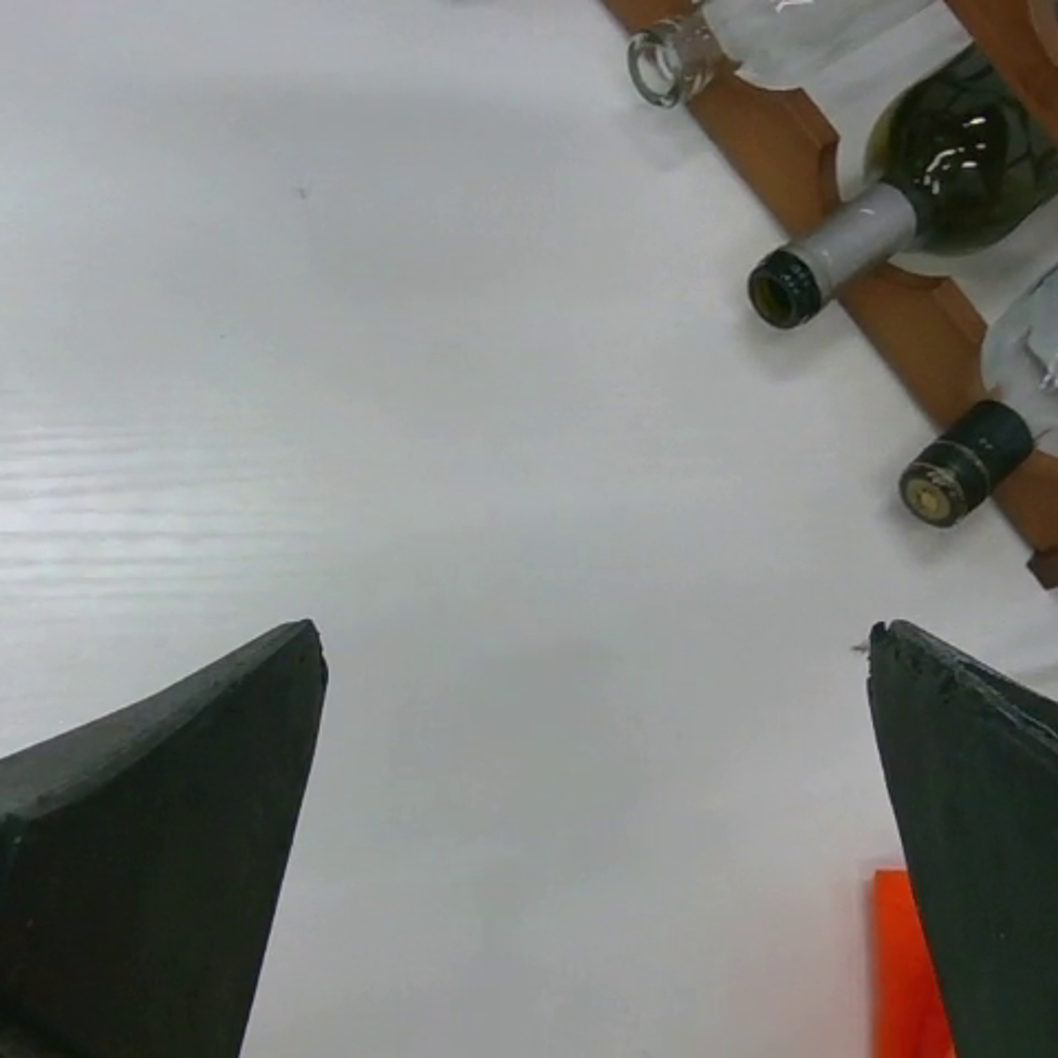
(1) Would a finger opening of 0.047 m be too small for the black cap @ (981, 450)? (yes/no)
Solution: No
(2) Where is the bottle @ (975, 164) vertically in the frame compared to the black cap @ (981, 450), up or down?
Solution: Up
(3) Which way must the bottle move to be centred horizontally in the photo, right or left?
Solution: Left
